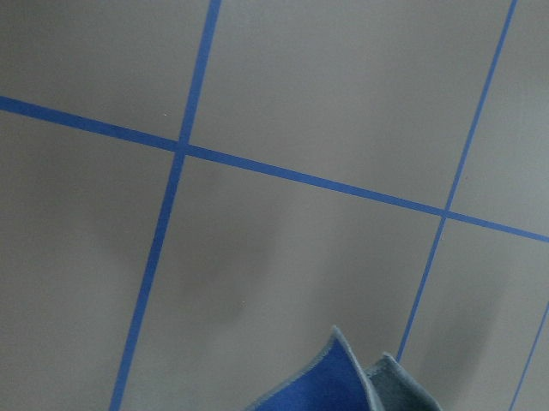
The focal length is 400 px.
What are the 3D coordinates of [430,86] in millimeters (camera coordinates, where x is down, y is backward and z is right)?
(-153, -500, 195)

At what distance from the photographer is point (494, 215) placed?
0.629 metres

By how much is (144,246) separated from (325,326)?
25.5 cm

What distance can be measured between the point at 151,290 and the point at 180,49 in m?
0.224

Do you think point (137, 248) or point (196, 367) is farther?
point (196, 367)

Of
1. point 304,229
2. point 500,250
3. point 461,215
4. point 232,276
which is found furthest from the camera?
point 500,250

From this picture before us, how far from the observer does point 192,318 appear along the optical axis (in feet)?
1.344

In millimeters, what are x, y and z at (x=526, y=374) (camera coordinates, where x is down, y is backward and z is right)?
(340, -806, 511)

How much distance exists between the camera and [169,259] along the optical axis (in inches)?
15.12

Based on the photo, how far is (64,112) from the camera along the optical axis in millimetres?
316

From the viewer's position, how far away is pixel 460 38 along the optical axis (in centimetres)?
50.8

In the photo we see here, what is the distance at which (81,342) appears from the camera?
14.24 inches

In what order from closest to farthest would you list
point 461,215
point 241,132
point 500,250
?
point 241,132 → point 461,215 → point 500,250

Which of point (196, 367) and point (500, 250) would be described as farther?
point (500, 250)

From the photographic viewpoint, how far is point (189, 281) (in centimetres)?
39.8

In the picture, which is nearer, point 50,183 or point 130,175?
point 50,183

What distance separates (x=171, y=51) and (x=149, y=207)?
0.454ft

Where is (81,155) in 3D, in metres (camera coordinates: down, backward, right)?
(-0.043, -0.329, -0.159)

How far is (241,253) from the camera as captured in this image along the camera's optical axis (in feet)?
1.380

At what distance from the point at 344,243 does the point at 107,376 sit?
292mm

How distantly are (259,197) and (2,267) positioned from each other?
0.233m

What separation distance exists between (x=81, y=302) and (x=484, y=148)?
553 mm

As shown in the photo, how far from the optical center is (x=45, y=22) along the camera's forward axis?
0.972ft
